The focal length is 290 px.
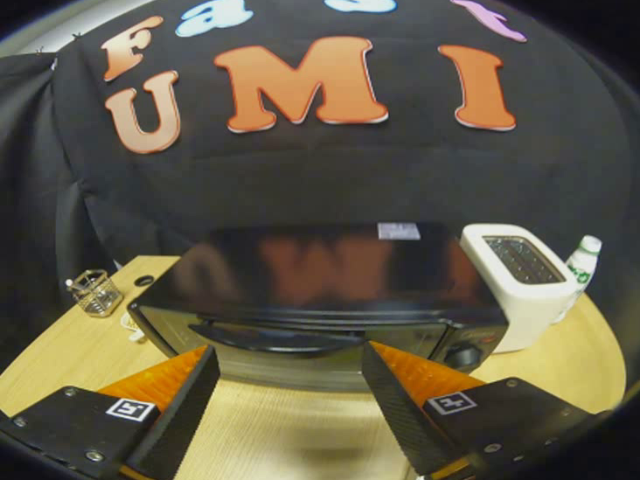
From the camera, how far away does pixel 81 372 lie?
0.328 metres

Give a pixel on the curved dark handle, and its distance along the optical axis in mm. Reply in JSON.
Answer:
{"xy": [280, 338], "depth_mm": 222}

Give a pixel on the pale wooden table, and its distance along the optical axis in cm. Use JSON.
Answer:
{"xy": [280, 441], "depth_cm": 25.2}

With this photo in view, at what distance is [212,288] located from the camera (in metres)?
0.279

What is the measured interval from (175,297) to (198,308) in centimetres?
3.9

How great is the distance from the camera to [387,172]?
0.643m

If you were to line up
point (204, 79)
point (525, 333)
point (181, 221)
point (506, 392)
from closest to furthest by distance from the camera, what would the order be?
point (506, 392) → point (525, 333) → point (204, 79) → point (181, 221)

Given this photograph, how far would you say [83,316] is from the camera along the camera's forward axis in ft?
1.615

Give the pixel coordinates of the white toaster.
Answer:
[520,280]

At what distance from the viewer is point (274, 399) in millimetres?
314

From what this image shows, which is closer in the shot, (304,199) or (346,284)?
(346,284)

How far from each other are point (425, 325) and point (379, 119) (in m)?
0.535

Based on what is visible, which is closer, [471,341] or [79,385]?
[471,341]

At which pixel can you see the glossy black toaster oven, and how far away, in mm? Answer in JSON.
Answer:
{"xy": [319, 302], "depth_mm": 248}

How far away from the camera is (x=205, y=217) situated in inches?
31.35

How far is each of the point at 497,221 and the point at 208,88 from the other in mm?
824

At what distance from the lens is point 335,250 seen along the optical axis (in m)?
0.340

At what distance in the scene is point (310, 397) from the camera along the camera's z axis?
0.315 m

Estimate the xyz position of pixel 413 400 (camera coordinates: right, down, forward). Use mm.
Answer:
(38, 69, 89)

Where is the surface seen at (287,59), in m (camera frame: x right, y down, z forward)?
(-0.058, -0.472, 0.523)

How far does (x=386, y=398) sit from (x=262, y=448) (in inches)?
10.04
